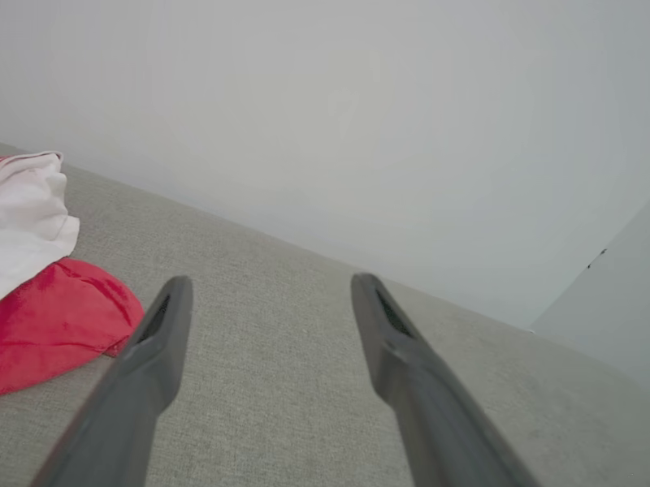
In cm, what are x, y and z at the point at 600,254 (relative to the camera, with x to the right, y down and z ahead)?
(50.8, 2.0, 79.4)

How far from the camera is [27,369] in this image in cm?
19.3

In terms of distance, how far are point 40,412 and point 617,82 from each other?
2.576 feet

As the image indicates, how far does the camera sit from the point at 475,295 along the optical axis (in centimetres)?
78.2

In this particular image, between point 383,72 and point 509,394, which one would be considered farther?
point 383,72

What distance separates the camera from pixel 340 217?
25.08 inches

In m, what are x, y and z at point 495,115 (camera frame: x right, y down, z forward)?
(0.245, -0.186, 0.599)

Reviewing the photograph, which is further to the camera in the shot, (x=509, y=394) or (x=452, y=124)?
(x=452, y=124)

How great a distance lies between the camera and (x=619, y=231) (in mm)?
768

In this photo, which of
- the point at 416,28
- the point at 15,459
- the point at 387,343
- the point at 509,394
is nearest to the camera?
the point at 387,343

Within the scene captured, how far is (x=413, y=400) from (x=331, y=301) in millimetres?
305

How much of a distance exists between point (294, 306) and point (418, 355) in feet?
0.896

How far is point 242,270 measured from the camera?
1.170 ft

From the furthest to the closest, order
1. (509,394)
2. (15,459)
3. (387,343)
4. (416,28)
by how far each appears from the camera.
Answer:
1. (416,28)
2. (509,394)
3. (15,459)
4. (387,343)

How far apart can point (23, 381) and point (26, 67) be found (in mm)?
430

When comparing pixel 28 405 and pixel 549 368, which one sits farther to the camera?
pixel 549 368

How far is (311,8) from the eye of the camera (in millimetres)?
472

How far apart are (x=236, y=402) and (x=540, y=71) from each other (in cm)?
59.5

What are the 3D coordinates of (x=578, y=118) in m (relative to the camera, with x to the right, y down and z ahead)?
(0.380, -0.190, 0.632)

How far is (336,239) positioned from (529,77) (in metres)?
0.359

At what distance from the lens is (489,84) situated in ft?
1.878

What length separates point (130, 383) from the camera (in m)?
0.068

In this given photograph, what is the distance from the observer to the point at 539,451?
33.7 centimetres
